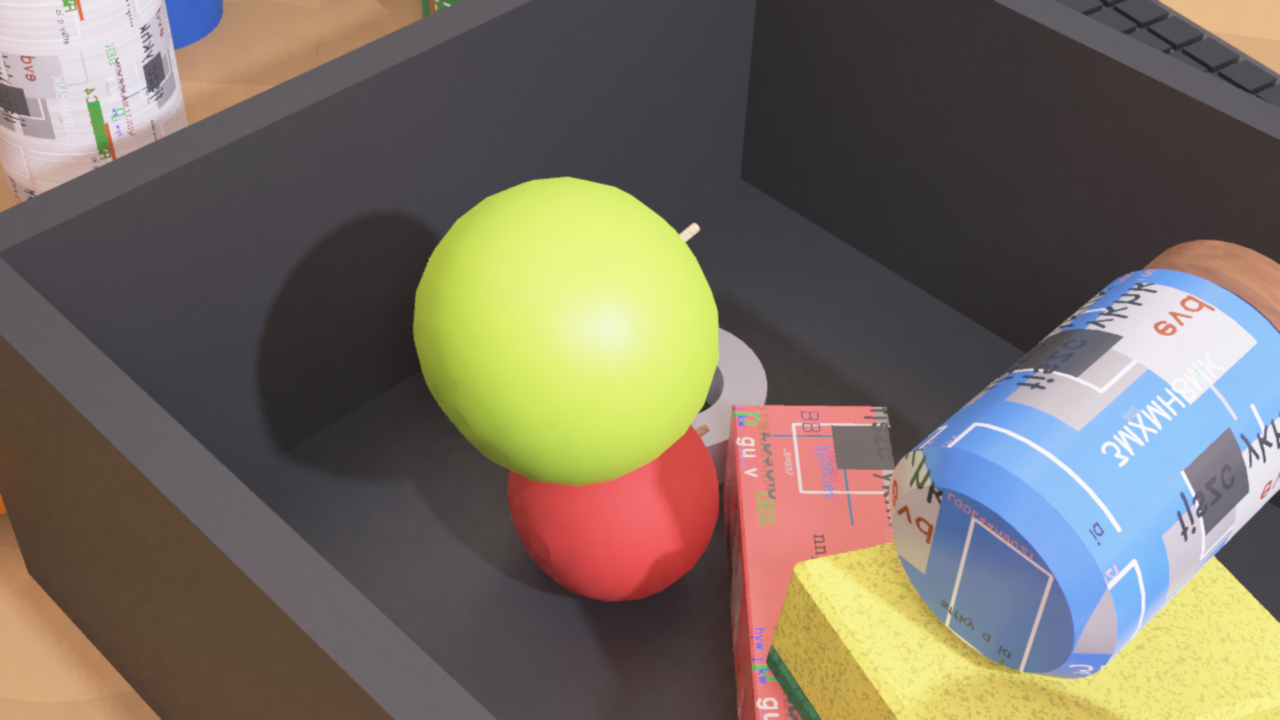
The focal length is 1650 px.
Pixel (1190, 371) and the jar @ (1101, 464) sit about 1.3 in from each other.
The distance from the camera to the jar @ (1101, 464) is 13.2 in.
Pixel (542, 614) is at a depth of 18.4 in.
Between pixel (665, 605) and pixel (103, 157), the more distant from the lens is pixel (103, 157).
